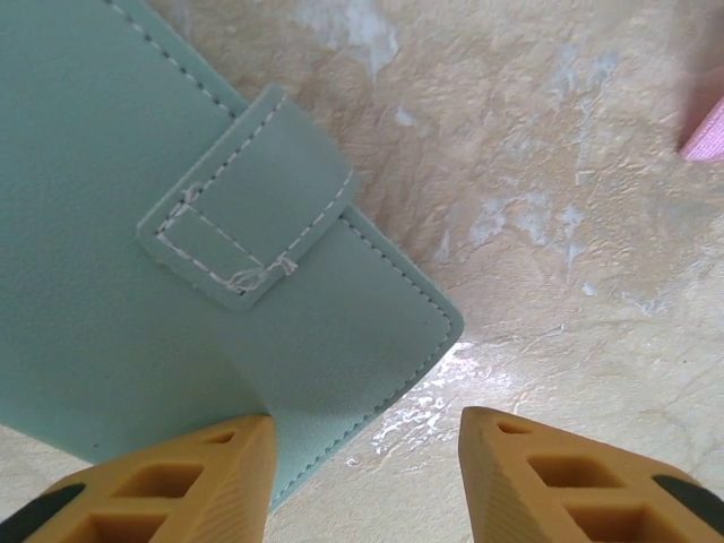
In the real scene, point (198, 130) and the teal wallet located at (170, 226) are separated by 1.5 centimetres, point to point.
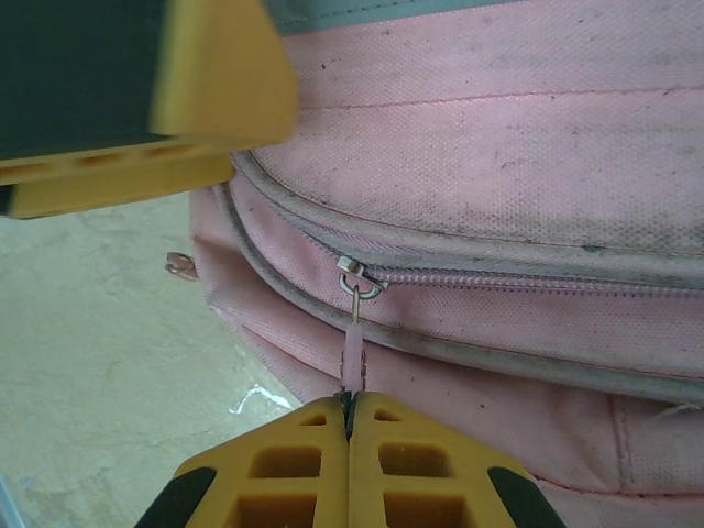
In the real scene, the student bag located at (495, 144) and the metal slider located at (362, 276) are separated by 4.6 centimetres, point to point.
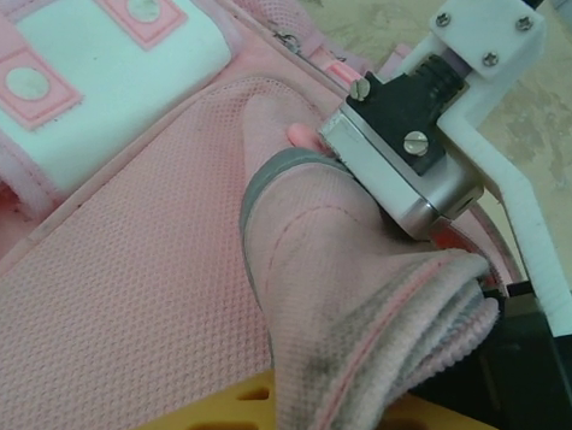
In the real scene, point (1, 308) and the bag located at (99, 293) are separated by 2.8 centimetres, point to point.
